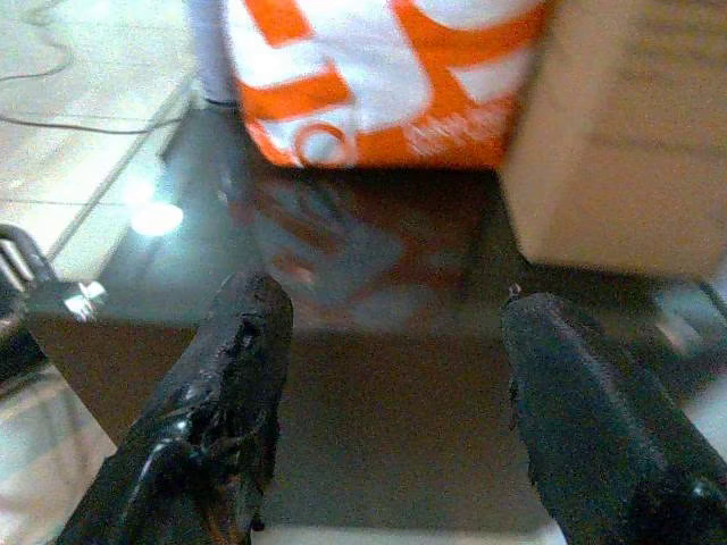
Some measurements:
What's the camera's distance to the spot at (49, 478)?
Close to 75.2 centimeters.
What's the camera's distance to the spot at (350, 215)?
Close to 43.2 centimeters.
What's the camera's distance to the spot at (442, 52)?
Close to 38.3 centimeters.
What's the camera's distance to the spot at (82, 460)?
Close to 76.9 centimeters.
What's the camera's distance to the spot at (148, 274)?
Close to 37.7 centimeters.
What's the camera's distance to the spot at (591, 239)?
Close to 37.3 centimeters.
